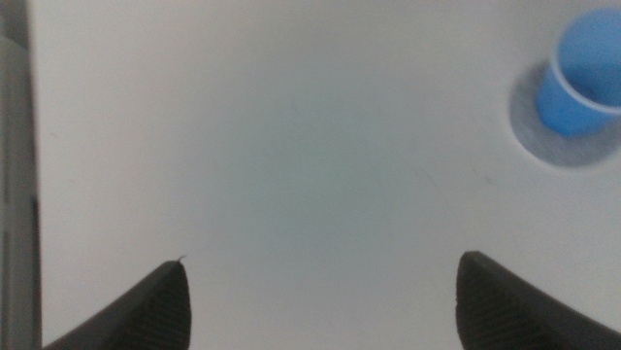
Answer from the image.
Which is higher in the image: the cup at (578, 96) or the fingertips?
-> the cup at (578, 96)
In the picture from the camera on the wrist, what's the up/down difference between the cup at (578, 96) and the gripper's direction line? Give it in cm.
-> up by 1.4 cm
